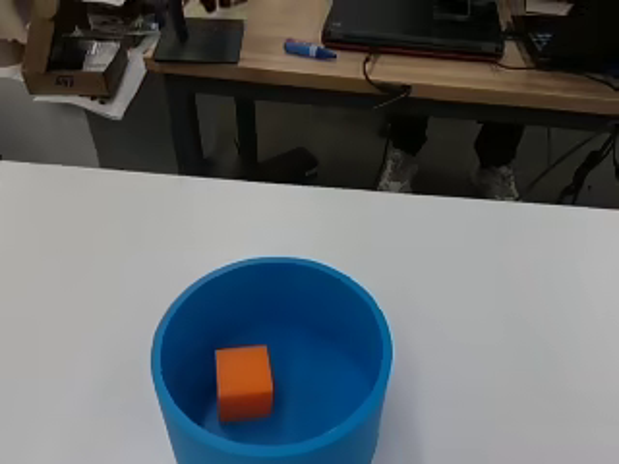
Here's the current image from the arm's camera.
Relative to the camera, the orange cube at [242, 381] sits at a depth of 46 cm.
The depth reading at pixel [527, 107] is 113 cm.
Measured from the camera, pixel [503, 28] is 131 cm away.
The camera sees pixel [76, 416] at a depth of 47 cm.
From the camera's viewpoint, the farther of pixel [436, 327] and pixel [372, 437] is pixel [436, 327].
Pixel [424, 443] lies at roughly 46 cm from the camera.
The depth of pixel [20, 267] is 59 cm.
